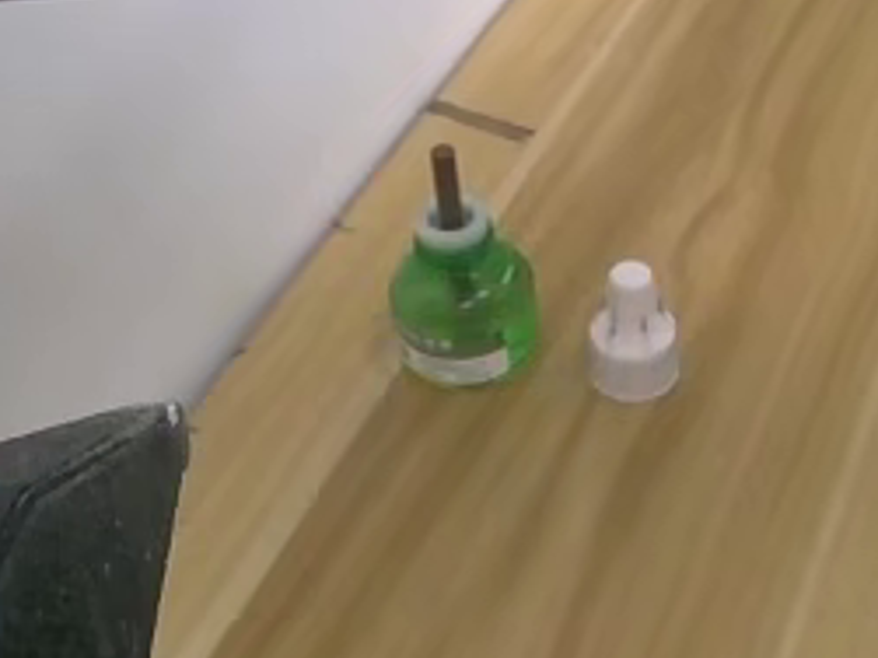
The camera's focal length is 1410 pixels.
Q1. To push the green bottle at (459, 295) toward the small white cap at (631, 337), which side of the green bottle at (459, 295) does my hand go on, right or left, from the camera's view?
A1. left

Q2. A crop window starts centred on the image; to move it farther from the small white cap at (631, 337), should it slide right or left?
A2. left

